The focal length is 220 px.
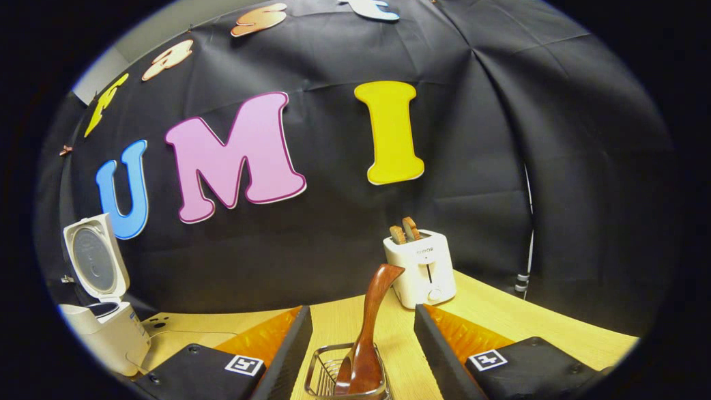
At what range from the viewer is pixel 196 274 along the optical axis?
0.483 metres

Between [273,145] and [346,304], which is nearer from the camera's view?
[273,145]

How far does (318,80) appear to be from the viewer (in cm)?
49.7

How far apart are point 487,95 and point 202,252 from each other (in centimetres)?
100.4

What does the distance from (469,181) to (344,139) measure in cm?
36.6

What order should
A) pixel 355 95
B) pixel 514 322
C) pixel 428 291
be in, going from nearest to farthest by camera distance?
pixel 514 322, pixel 428 291, pixel 355 95

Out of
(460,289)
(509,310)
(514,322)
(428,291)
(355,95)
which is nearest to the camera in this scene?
(514,322)

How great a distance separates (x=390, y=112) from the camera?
20.43 inches

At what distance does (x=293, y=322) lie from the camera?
0.107 m

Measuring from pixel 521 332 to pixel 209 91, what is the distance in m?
0.934

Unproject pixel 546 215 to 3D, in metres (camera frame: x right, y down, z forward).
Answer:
(0.527, 0.035, 0.428)

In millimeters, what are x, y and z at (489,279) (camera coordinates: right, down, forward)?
(428, 279, 551)

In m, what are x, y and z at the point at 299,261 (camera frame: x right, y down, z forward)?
(-0.150, 0.184, 0.545)

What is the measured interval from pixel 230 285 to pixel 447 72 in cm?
98.5

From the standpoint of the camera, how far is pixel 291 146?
19.56 inches

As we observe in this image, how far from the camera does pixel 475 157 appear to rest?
0.543 metres

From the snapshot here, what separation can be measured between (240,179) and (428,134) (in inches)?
19.84

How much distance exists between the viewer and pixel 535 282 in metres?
0.440

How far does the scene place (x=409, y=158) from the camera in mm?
549

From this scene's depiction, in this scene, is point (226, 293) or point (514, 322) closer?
point (514, 322)

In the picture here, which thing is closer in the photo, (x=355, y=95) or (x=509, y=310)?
(x=509, y=310)

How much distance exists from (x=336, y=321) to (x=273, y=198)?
370 millimetres

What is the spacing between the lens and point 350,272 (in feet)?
1.906
